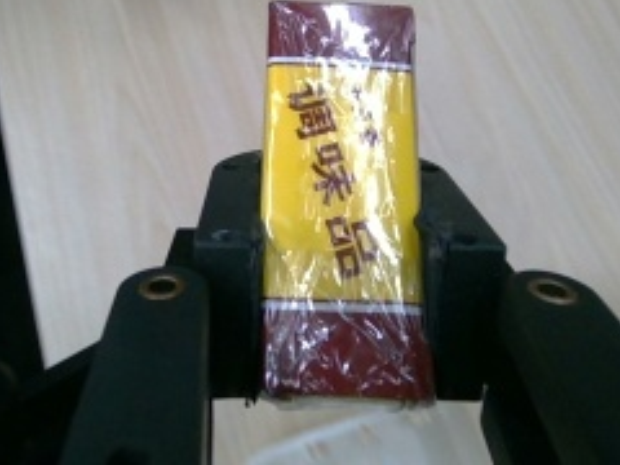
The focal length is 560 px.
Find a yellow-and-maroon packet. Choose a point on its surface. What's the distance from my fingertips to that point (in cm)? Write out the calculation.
Where the fingertips would meet: at (312, 187), depth ≈ 11.2 cm
Yellow-and-maroon packet: at (347, 347), depth ≈ 7.7 cm
Ahead = object depth − fingertip depth = 7.7 − 11.2 = -3.5 cm
Right of the fingertips ≈ 0.2 cm
Down from the fingertips ≈ 2.0 cm
Total distance = √(ahead² + right² + down²) = √((-3.5)² + 0.2² + 2.0²) = 4.0 cm
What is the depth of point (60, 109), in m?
0.322
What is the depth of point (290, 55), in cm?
9.2
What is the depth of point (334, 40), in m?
0.093
